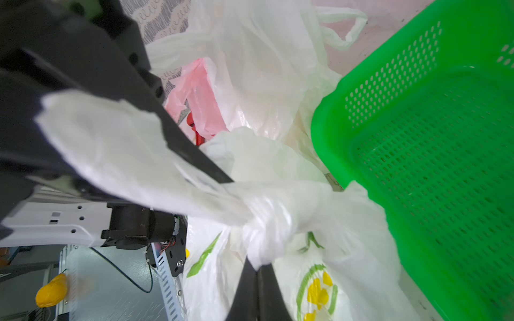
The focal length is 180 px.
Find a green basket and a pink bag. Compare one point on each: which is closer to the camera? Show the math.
Green basket: at (413, 125), depth ≈ 25.8 cm
Pink bag: at (193, 89), depth ≈ 31.4 cm
Depths: 25.8 < 31.4
Closer to the camera: green basket
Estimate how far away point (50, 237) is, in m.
0.264
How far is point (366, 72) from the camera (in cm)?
22.5
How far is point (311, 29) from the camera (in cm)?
18.4
